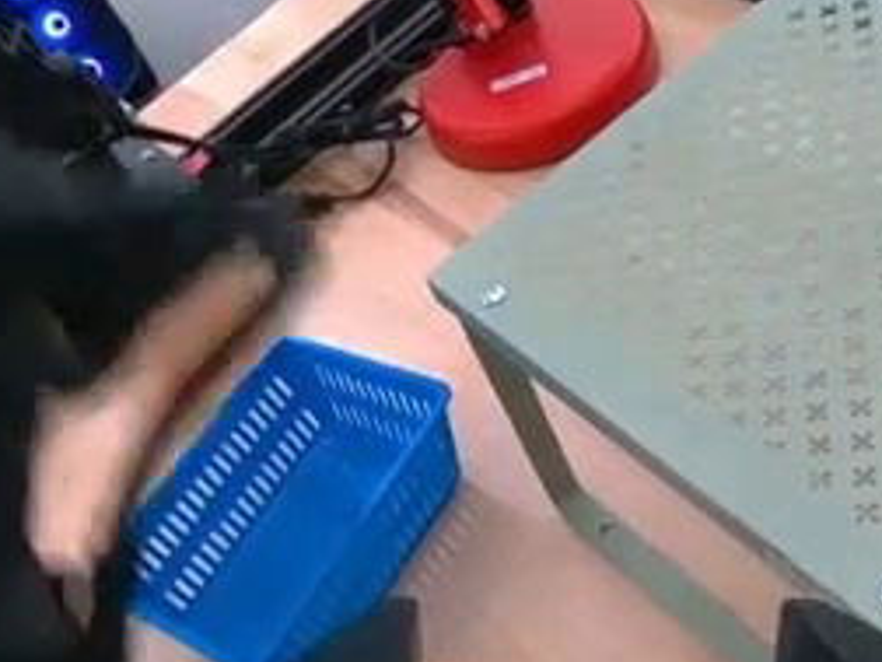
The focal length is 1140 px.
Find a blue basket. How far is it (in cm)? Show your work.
Pixel: (288, 516)
Opposite edges: (189, 644), (404, 372)
Span in the image = sqrt((404 - 189)^2 + (644 - 372)^2) = 347 px
Actual span ≈ 16.5 cm
Depth = focal length * actual span / span in the image = 1140 * 16.5 / 347 = 54.2 cm
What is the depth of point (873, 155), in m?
0.366
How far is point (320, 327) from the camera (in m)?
0.645
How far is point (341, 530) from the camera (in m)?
0.548
